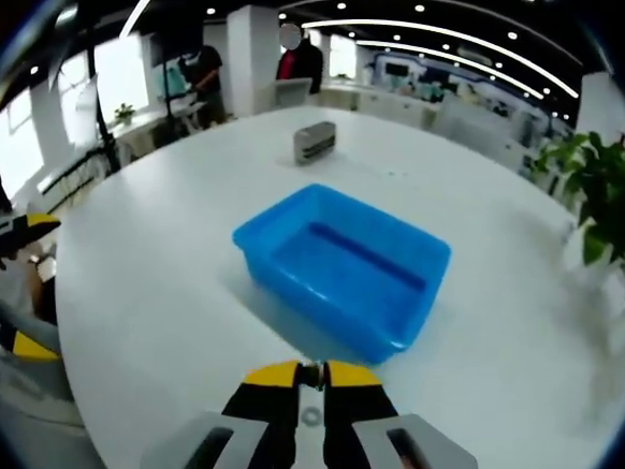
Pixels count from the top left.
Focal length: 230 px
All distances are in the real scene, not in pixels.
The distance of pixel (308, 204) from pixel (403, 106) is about 249.5 centimeters.
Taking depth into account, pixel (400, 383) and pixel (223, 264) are 21.3 centimeters apart.
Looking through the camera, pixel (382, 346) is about 13.7 centimeters away.
